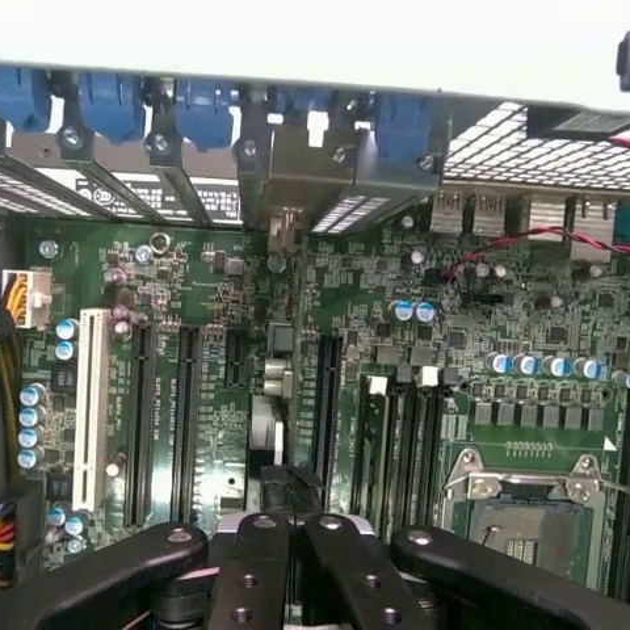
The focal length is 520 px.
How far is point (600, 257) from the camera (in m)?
0.201
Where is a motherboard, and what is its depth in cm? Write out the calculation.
Position in the image: (450, 386)
Endpoints: (24, 378), (626, 401)
Apparent span = √((626 − 24)² + (401 − 378)²) = 602 px
Physical span ≈ 27.2 cm
Depth = focal length × physical span / apparent span = 520 × 27.2 / 602 = 23.5 cm
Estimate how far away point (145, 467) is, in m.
0.228
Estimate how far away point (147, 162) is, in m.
0.122
